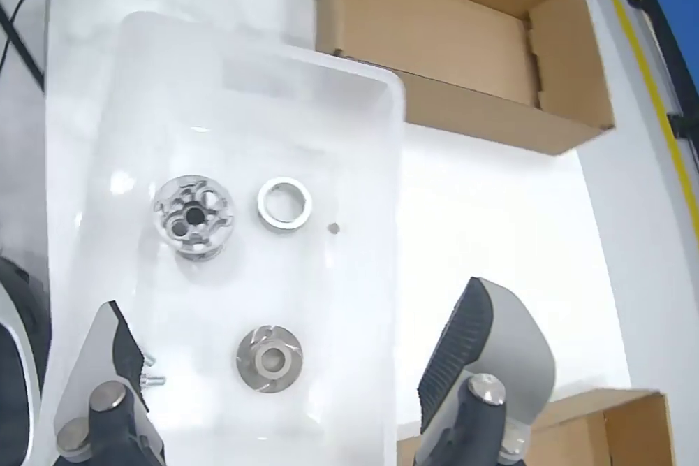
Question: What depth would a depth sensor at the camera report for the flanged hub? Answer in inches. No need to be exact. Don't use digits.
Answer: Eleven inches

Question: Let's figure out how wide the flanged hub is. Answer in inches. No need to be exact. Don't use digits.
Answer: Two inches

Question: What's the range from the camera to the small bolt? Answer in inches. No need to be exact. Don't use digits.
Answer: Ten inches

